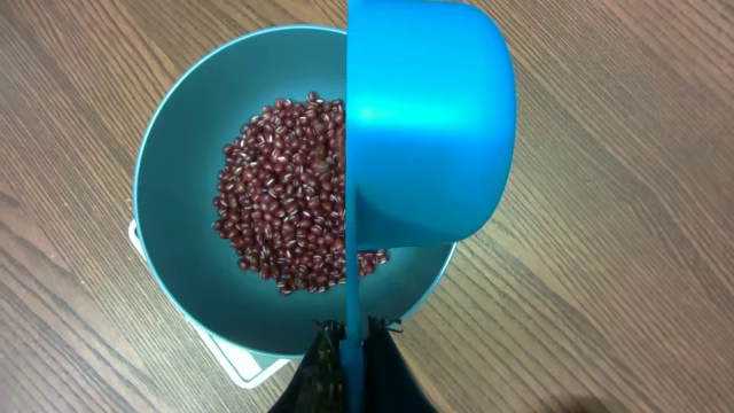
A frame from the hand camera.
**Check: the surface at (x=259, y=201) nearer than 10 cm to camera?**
No.

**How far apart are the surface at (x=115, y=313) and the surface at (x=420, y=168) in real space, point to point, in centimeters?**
29.9

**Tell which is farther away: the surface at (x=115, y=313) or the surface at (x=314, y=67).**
surface at (x=115, y=313)

